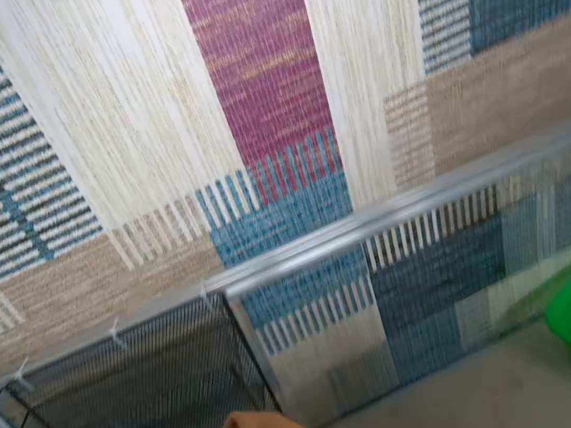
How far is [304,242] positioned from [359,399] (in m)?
0.383

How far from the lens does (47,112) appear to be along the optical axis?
0.386 metres

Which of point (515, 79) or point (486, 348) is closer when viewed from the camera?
point (515, 79)

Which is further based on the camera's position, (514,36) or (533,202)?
(533,202)

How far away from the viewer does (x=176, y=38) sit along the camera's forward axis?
1.309 feet

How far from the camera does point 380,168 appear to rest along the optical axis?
0.541 m

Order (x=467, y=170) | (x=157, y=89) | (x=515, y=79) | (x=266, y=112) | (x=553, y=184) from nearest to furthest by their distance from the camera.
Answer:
(x=157, y=89)
(x=266, y=112)
(x=467, y=170)
(x=515, y=79)
(x=553, y=184)

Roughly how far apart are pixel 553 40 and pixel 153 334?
27.01 inches

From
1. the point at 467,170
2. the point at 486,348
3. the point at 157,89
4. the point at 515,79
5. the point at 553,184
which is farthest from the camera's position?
the point at 486,348

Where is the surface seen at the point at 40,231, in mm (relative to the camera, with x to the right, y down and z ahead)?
(-311, 22, 425)

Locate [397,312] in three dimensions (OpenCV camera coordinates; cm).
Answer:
(20.1, 17.0, 65.1)

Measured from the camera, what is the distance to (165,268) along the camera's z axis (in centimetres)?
49.3

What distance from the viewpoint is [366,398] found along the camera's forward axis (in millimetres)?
690

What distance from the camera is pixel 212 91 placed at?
1.411 feet

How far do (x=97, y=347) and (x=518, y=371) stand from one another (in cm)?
70.1

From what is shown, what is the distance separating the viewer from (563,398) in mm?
585

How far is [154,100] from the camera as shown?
414 millimetres

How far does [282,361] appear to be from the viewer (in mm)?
615

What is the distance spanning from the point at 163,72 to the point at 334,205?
11.29 inches

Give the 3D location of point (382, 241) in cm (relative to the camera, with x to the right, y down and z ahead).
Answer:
(15.6, 4.4, 59.3)

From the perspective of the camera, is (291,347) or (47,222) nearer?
(47,222)

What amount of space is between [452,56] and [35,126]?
53.3 cm

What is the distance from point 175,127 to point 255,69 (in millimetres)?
117
